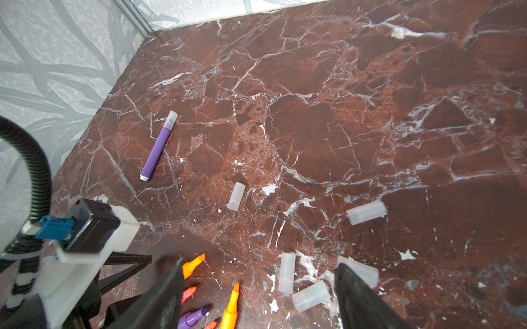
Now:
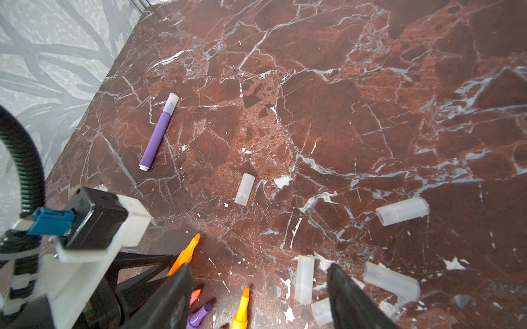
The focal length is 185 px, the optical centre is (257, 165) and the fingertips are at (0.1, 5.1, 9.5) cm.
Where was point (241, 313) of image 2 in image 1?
[231, 305]
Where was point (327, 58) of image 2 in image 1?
[308, 84]
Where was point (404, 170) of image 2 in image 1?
[369, 178]
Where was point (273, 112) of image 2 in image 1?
[262, 129]
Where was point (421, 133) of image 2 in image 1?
[382, 148]
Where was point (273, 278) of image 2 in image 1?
[260, 274]
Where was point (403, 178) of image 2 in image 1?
[367, 185]
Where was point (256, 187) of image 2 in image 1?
[246, 194]
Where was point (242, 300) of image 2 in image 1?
[233, 295]
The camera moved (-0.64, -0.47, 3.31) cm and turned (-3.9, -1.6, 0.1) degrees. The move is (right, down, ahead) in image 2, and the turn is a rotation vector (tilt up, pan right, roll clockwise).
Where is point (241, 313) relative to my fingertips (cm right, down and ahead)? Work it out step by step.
Same point in image 1: (231, 305)
Lens distortion: small
Without the rotation = (231, 305) rotated by (3.9, 1.6, -0.1) degrees = (238, 286)
Parallax in y = 286 - 313 = -27 px
Pixels from centre = 286 - 165 = 121 px
Depth = (focal length * move down - pixels from centre * move ahead) / parallax = (185 * (-0.47) - 121 * 3.31) / (-27) = (-86.95 - 400.51) / (-27) = -487.46 / (-27) = 18.1 cm
Right of the camera ≈ -1.6 cm
Down from the camera ≈ 13.5 cm
Offset = (right, down, depth) - fingertips = (-1.6, 13.5, 18.1) - (0.1, 5.1, 9.5) = (-1.7, 8.4, 8.6) cm
Between the fingers? no
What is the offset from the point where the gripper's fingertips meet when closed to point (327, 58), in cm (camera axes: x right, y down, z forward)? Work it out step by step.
Same point in image 1: (308, 84)
Lens distortion: small
Without the rotation = (308, 84) rotated by (3.9, 1.6, -0.1) degrees = (315, 68)
Parallax in x = 315 - 327 = -12 px
Pixels from centre = 315 - 257 = 58 px
Depth = (focal length * move right - pixels from centre * move ahead) / parallax = (185 * (-0.64) - 58 * 3.31) / (-12) = (-118.4 - 191.98) / (-12) = -310.38 / (-12) = 25.9 cm
Right of the camera ≈ 9.8 cm
Down from the camera ≈ -14.1 cm
Offset = (right, down, depth) - fingertips = (9.8, -14.1, 25.9) - (0.1, 5.1, 9.5) = (9.7, -19.2, 16.4) cm
Between the fingers? no
